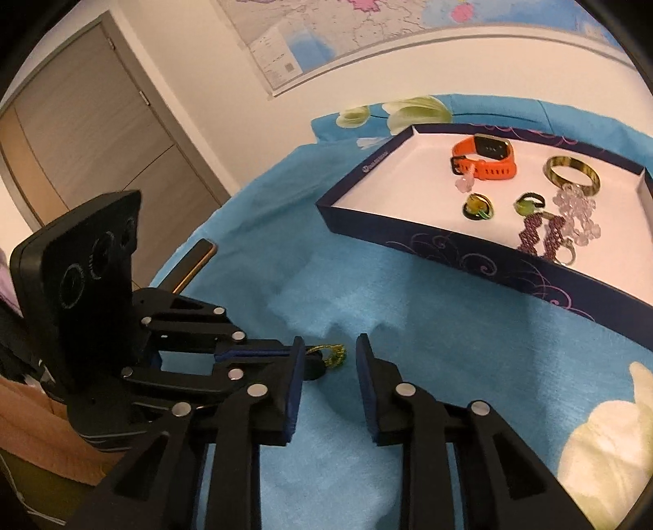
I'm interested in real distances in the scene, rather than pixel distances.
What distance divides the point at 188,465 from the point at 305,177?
36.3cm

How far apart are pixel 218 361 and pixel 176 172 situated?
49.41 inches

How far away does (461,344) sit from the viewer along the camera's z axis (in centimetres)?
11.3

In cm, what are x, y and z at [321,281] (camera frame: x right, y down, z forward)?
(-0.5, -0.1, 19.0)

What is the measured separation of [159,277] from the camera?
0.361m

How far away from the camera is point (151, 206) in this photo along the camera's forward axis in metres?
0.945

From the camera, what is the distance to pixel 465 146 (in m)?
0.207

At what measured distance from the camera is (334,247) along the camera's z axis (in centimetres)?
20.9

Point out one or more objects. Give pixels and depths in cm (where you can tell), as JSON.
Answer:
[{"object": "dark strip", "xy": [191, 267], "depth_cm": 30.5}, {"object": "grey door", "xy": [82, 142]}]

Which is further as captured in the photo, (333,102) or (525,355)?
(333,102)

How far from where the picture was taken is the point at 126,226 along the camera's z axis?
0.338 feet

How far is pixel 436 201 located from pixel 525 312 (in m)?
0.122

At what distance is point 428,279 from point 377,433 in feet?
0.348

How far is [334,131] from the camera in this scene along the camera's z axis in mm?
459

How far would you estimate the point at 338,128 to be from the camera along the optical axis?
445 millimetres

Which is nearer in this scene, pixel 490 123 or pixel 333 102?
pixel 490 123

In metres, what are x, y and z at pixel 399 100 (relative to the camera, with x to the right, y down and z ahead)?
(0.120, -0.302, 0.324)

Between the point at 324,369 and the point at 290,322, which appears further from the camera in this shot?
the point at 290,322
